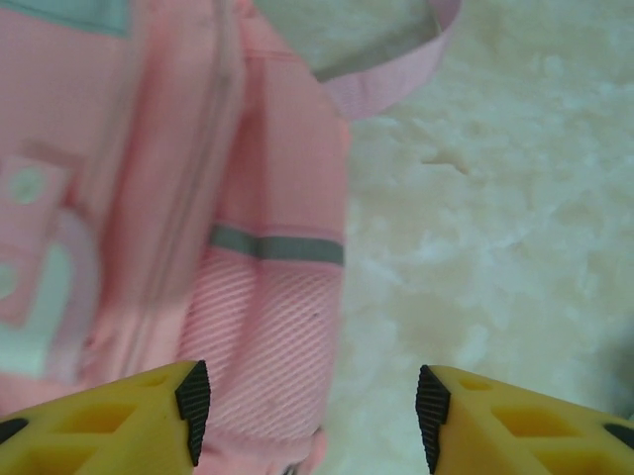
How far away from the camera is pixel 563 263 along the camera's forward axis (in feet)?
0.731

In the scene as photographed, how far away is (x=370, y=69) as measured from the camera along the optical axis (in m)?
0.213

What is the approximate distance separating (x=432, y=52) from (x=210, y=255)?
0.176m

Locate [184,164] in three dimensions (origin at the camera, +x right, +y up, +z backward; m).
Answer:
(-0.047, 0.029, -0.146)

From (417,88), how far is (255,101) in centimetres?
11.5

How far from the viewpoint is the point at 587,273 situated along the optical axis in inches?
8.81

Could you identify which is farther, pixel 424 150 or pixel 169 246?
pixel 424 150

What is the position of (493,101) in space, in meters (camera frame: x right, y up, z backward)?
(0.111, 0.085, -0.235)

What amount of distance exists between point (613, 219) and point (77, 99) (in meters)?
0.282

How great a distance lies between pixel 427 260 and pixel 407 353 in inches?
2.01

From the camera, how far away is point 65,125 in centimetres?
13.0

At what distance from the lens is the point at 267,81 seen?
0.164m

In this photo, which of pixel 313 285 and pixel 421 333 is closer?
pixel 313 285

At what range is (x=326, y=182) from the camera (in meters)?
0.159

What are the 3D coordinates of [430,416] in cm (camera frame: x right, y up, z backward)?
(2.5, -3.6, -8.0)

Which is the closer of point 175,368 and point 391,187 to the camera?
point 175,368

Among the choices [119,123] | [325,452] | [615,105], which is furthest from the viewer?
[615,105]

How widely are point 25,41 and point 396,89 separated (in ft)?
0.575

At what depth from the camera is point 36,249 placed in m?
0.125

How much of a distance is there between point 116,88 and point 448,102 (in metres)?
0.180

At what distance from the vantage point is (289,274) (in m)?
0.150

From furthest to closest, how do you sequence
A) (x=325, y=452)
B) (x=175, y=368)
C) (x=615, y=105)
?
(x=615, y=105) > (x=325, y=452) > (x=175, y=368)

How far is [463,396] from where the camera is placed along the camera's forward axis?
0.227 feet
